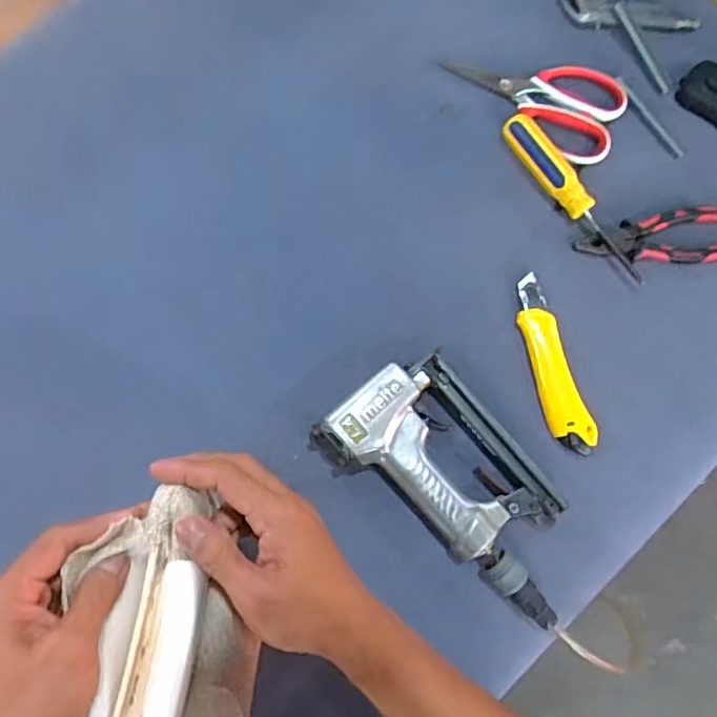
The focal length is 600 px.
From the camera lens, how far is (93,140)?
0.585 meters

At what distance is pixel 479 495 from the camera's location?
1.707ft

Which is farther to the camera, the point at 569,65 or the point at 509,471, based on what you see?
the point at 569,65

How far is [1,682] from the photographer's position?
11.07 inches

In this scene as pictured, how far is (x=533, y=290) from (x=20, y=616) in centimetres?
46.2

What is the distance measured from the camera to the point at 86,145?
0.585 m

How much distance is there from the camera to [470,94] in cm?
60.0

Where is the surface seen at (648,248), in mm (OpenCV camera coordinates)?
(272, -103, 565)

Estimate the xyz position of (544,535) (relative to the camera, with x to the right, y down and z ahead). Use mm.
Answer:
(162, 155, 525)

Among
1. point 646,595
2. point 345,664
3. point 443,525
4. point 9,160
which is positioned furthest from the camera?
point 646,595

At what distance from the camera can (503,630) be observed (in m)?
0.508

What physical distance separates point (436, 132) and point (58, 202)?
373mm

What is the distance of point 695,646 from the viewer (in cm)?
128.3

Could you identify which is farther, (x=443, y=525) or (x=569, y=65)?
(x=569, y=65)

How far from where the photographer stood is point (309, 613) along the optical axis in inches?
12.89

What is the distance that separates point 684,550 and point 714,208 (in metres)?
1.020

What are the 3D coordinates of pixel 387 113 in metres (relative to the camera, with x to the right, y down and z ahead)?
(0.029, -0.242, 0.594)

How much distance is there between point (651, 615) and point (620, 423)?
3.294 feet

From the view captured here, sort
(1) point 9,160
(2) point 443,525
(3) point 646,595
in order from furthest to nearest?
1. (3) point 646,595
2. (1) point 9,160
3. (2) point 443,525

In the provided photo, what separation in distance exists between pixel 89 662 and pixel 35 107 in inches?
20.23

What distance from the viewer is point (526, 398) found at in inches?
21.37

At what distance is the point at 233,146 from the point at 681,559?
128.6 cm

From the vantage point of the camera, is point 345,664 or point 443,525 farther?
point 443,525
